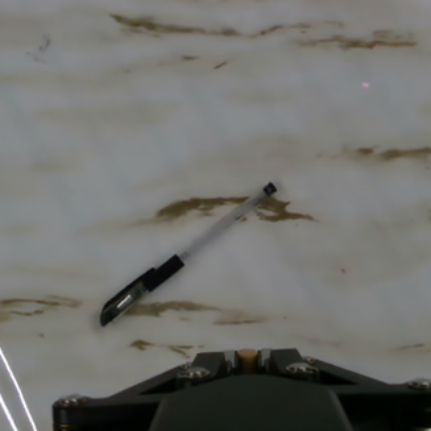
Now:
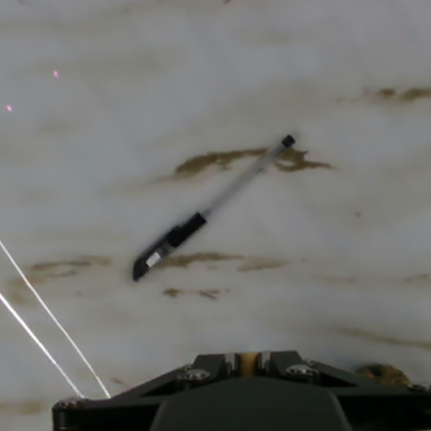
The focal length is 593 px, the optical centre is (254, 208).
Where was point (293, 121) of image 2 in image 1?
[274, 173]
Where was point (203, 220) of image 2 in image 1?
[181, 263]
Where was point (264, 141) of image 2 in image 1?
[246, 189]
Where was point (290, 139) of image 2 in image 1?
[271, 186]
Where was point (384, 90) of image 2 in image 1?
[362, 149]
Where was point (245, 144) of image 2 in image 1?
[229, 192]
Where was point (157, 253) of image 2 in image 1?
[129, 295]
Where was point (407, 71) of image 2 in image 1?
[386, 134]
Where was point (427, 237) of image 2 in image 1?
[416, 300]
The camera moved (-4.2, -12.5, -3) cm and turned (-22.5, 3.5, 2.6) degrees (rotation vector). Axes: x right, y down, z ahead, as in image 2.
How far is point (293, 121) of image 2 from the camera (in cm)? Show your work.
In image 1: (274, 173)
Lens distortion: small
Without the rotation = (274, 173) rotated by (22.5, -3.5, -2.6) degrees = (230, -80)
Disparity in y = -80 − 121 = -201 px
Pixels from centre = -80 − 208 = -288 px
Depth = (focal length × move down − pixels from centre × move ahead) / disparity = (593 × (-12.5) − (-288) × (-3)) / (-201) = (-7412.5 − 864) / (-201) = -8276.5 / (-201) = 41.2 cm
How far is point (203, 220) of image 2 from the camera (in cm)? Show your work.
In image 1: (181, 263)
Lens distortion: small
Without the rotation = (181, 263) rotated by (22.5, -3.5, -2.6) degrees = (137, 28)
Disparity in y = 28 − 220 = -192 px
Pixels from centre = 28 − 208 = -180 px
Depth = (focal length × move down − pixels from centre × move ahead) / disparity = (593 × (-12.5) − (-180) × (-3)) / (-192) = (-7412.5 − 540) / (-192) = -7952.5 / (-192) = 41.4 cm
